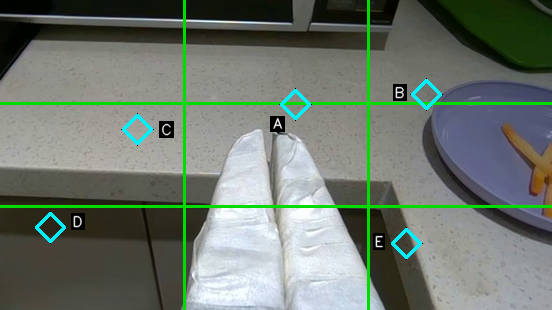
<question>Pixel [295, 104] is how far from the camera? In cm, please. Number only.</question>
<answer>41.2</answer>
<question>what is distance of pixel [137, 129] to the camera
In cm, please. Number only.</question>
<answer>37.5</answer>
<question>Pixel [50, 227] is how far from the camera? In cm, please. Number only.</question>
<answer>39.3</answer>
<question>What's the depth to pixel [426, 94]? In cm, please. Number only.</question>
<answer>45.0</answer>
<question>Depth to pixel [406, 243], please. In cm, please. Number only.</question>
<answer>32.7</answer>
